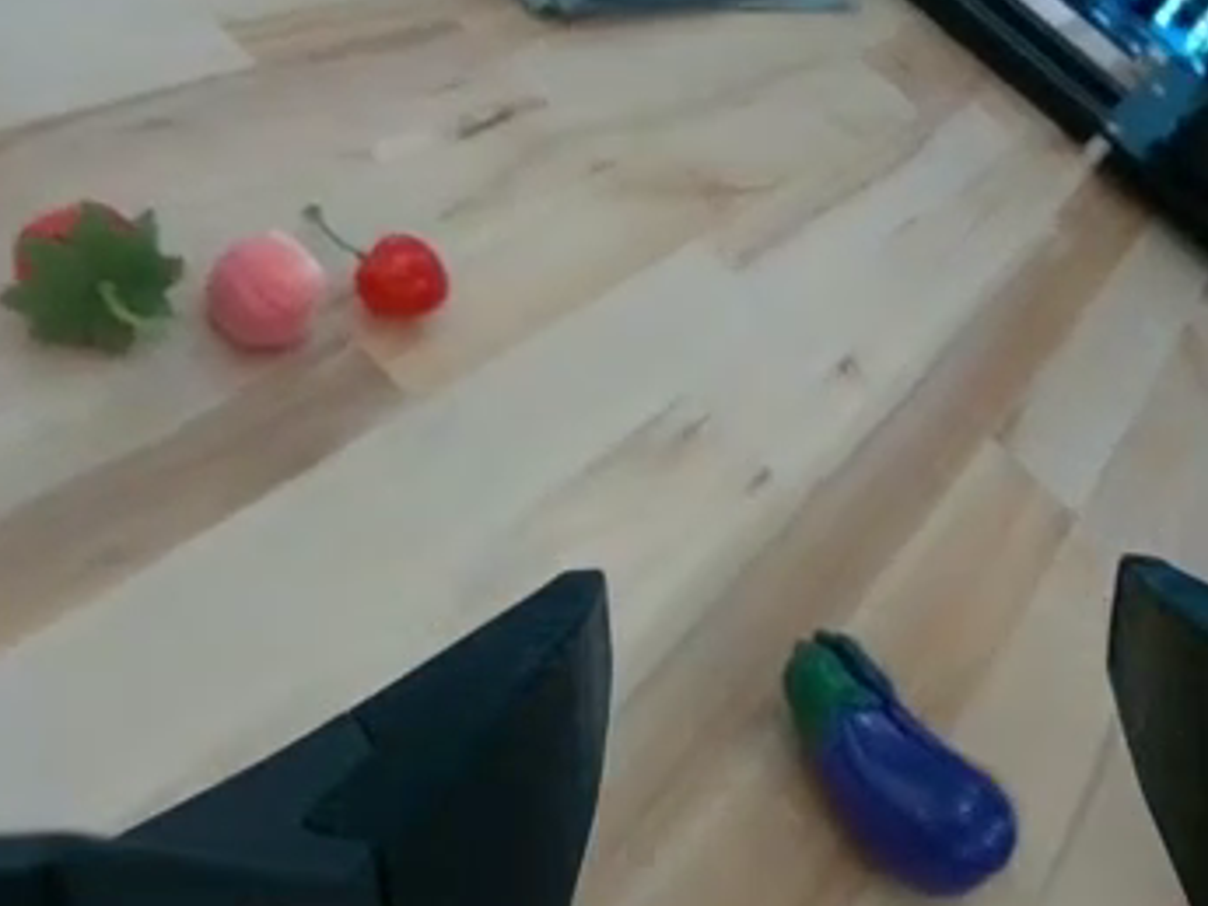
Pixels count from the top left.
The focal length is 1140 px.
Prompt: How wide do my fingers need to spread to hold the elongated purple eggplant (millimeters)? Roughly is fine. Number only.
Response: 31

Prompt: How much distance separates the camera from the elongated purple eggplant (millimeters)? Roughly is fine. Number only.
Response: 277

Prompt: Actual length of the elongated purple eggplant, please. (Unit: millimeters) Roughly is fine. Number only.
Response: 71

